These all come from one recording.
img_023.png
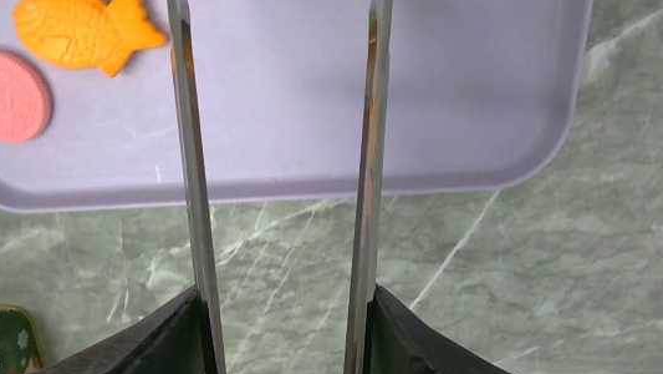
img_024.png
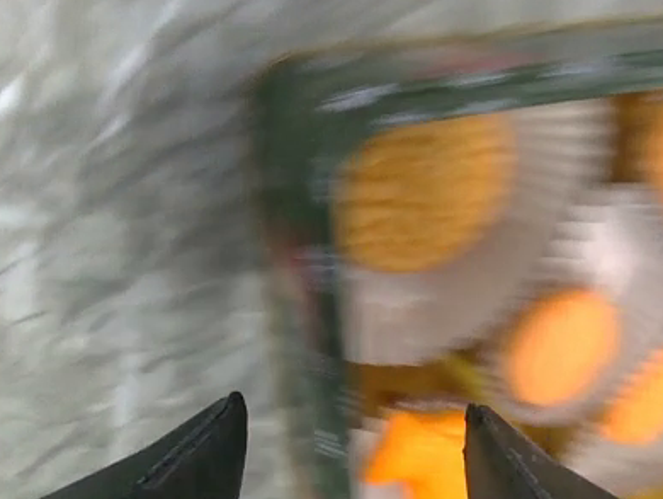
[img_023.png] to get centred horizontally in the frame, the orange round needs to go right.
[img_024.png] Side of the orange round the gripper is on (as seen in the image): left
